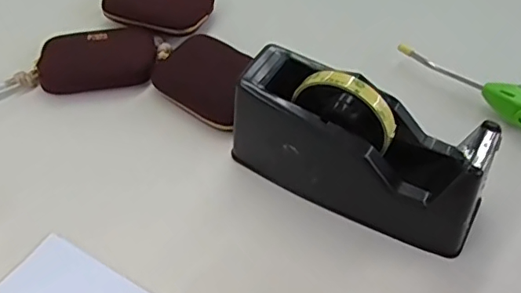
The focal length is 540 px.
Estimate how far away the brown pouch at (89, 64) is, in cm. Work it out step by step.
Edges: (36, 67), (155, 52)
Physical span ≈ 12.3 cm
Apparent span = √((155 - 36)² + (67 - 52)²) = 120 px
Distance = focal length · physical span / apparent span = 540 · 12.3 / 120 = 55.4 cm
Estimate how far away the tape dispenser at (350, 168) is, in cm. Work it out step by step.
Edges: (234, 104), (482, 192)
Physical span ≈ 20.9 cm
Apparent span = √((482 - 234)² + (192 - 104)²) = 263 px
Distance = focal length · physical span / apparent span = 540 · 20.9 / 263 = 42.9 cm
